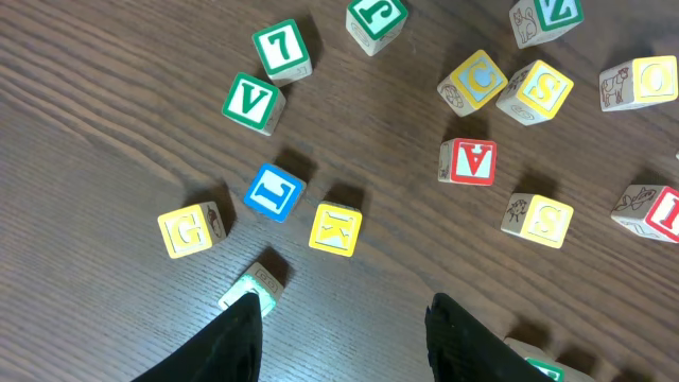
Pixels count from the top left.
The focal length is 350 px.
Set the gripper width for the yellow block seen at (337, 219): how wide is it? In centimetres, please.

Around 2.9 cm, I'd say.

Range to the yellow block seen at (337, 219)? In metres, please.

I'd estimate 0.227 m.

